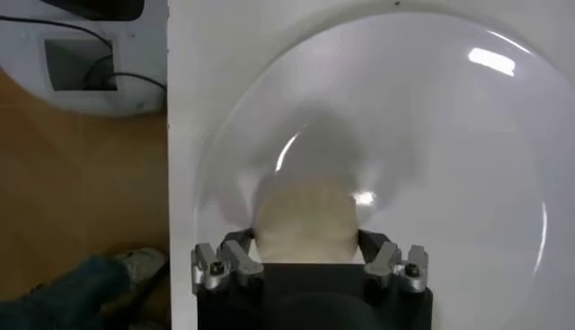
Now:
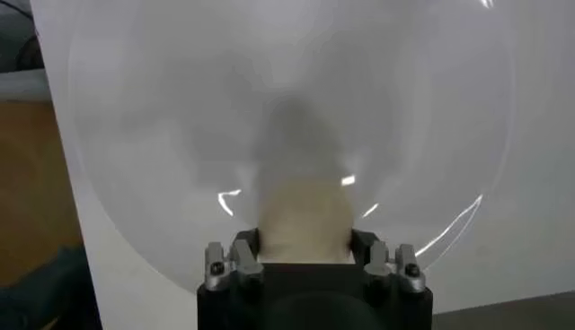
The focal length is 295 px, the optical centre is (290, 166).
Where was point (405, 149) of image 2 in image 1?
[491, 273]
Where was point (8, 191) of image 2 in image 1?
[50, 192]
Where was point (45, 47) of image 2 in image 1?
[172, 136]
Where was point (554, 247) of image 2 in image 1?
out of view
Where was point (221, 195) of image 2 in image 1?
hidden
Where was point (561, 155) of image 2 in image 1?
out of view
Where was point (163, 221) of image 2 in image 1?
hidden
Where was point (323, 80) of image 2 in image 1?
[422, 199]
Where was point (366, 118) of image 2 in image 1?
[457, 239]
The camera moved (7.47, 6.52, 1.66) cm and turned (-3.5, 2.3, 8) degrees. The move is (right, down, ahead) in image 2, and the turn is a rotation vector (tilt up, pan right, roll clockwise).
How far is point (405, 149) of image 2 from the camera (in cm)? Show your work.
Match in image 1: (491, 273)
Lens distortion: small
Without the rotation = (491, 273) rotated by (3.5, -2.3, -8) degrees = (482, 224)
Disparity in x = 482 - 405 = 77 px
Pixels from centre = 482 - 290 = 192 px
Depth = (focal length * move right - pixels from centre * move ahead) / disparity = (295 * 7.47 - 192 * 1.66) / 77 = (2203.65 - 318.72) / 77 = 1884.93 / 77 = 24.5 cm
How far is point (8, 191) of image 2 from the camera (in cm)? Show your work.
Match in image 1: (50, 192)
Lens distortion: small
Without the rotation = (50, 192) rotated by (3.5, -2.3, -8) degrees = (36, 209)
Disparity in x = 36 - 8 = 28 px
Pixels from centre = 36 - 290 = -254 px
Depth = (focal length * move right - pixels from centre * move ahead) / disparity = (295 * 7.47 - (-254) * 1.66) / 28 = (2203.65 - (-421.64)) / 28 = 2625.29 / 28 = 93.8 cm
